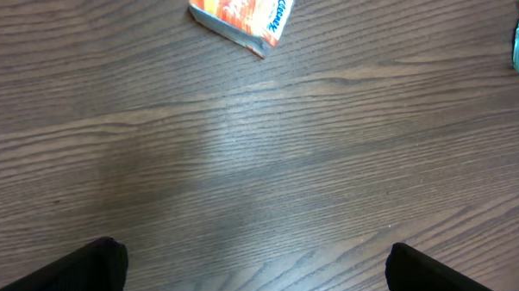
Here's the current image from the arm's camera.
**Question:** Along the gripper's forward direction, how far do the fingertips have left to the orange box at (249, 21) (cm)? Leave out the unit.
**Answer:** 17.0

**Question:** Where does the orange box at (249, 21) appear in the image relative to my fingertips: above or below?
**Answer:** above

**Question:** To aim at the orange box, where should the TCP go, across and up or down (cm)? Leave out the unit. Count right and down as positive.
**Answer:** (-0.3, -7.1)

